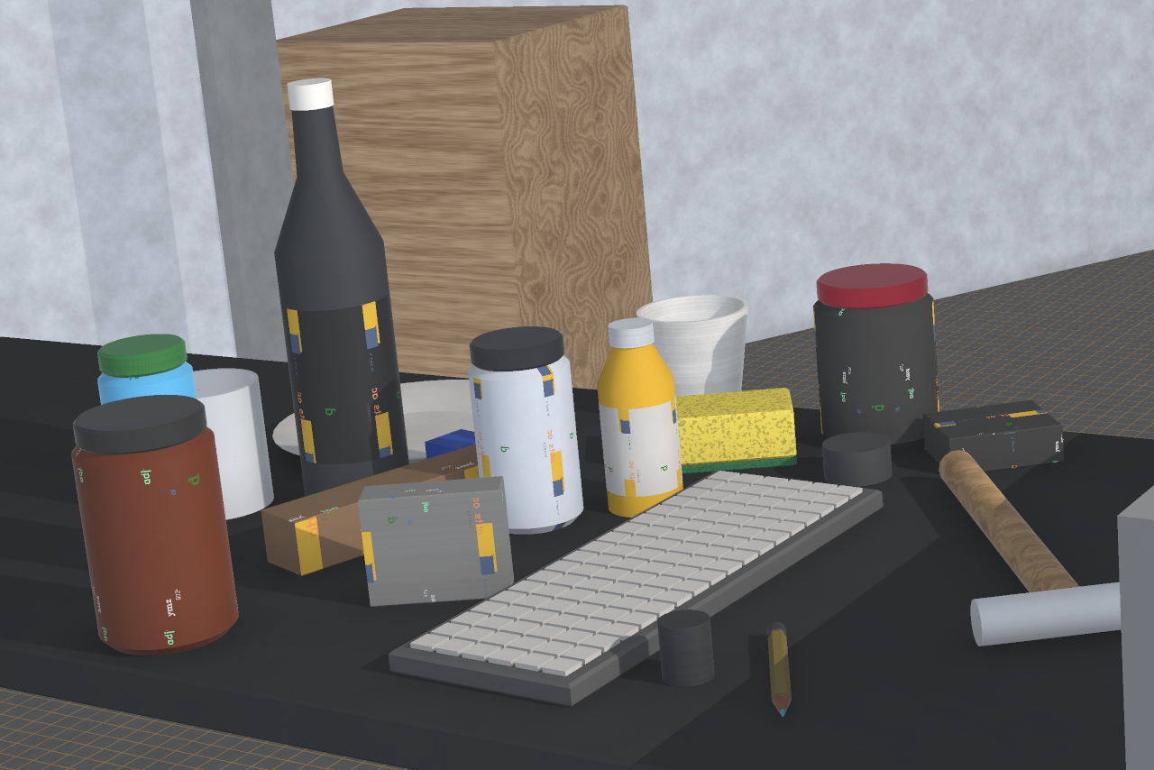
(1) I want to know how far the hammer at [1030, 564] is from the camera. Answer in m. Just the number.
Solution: 1.45
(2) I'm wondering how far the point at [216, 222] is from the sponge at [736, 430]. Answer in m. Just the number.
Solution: 3.03
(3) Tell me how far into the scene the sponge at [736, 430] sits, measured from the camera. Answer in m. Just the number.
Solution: 1.74
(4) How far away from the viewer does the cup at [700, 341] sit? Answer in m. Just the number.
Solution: 1.84
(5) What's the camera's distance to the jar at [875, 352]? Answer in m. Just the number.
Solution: 1.74
